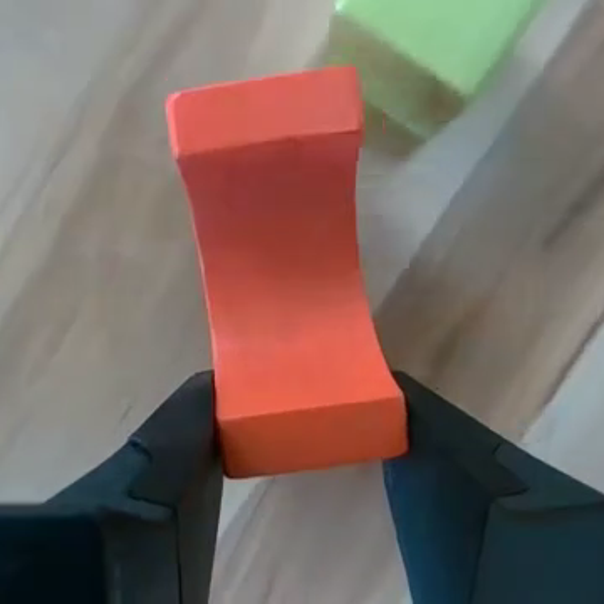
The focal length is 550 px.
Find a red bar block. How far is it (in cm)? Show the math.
Position in the image: (265, 133)
Opposite edges: (260, 80), (316, 467)
Size in pixels = √((316 - 260)² + (467 - 80)²) = 391 px
Physical size ≈ 6.0 cm
Distance = focal length × physical size / size in pixels = 550 × 6.0 / 391 = 8.4 cm
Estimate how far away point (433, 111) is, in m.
0.106
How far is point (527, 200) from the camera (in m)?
0.122
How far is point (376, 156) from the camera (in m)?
0.123
